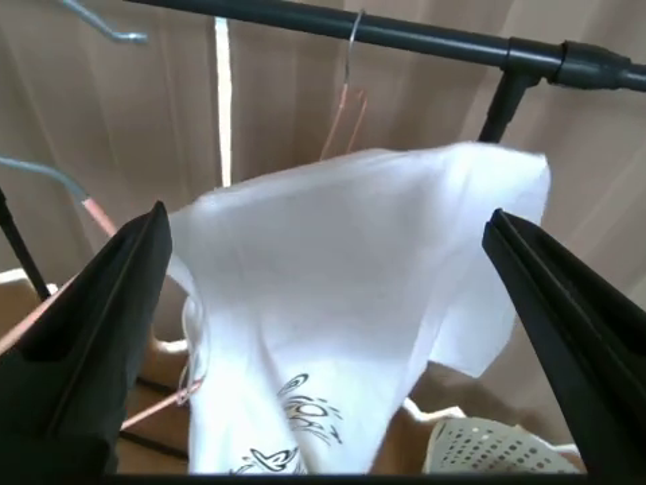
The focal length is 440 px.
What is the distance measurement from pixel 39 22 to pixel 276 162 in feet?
1.554

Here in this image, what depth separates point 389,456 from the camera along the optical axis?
1330 millimetres

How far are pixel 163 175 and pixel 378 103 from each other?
19.51 inches

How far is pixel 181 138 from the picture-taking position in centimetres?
83.6

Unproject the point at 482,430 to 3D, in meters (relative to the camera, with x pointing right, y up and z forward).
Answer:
(0.427, -0.505, 1.170)

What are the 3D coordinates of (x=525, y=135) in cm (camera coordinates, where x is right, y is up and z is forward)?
(32.5, 17.1, 70.9)

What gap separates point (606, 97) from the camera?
0.636 metres

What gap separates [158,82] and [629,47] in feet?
2.323

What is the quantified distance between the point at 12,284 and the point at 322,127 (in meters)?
1.386

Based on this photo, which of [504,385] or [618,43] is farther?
[504,385]

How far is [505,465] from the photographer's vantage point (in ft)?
3.917

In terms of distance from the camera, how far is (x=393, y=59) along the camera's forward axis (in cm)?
65.7

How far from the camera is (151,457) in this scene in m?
1.224

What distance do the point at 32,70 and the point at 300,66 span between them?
1.722 ft

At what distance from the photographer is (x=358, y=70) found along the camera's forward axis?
0.676m

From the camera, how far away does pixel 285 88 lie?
0.725 m

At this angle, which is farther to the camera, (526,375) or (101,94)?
(526,375)

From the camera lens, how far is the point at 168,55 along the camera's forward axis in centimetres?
70.3

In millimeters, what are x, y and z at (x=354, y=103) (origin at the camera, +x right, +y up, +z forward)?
(52, 229, 717)

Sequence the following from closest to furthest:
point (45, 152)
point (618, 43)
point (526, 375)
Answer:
point (618, 43) < point (45, 152) < point (526, 375)

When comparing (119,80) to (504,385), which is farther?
(504,385)

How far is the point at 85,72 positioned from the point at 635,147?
93.0 centimetres

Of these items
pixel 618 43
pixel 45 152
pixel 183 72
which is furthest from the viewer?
pixel 45 152
